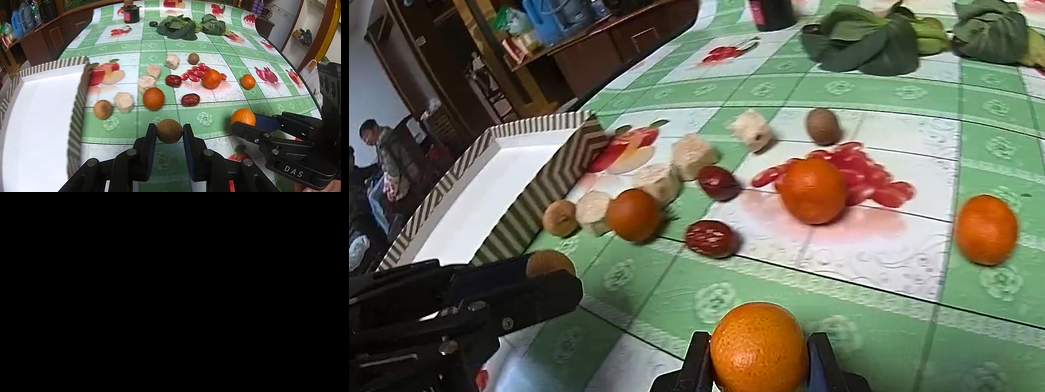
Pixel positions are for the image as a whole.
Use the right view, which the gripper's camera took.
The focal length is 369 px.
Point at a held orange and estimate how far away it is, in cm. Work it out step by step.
Pixel: (759, 353)
Edges: (710, 354), (807, 354)
Size in pixels = 807 - 710 = 97 px
Actual size ~ 3.0 cm
Depth = focal length * actual size / size in pixels = 369 * 3.0 / 97 = 11.4 cm
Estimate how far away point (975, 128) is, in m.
0.201
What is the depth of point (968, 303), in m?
0.137
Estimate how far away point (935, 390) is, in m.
0.119
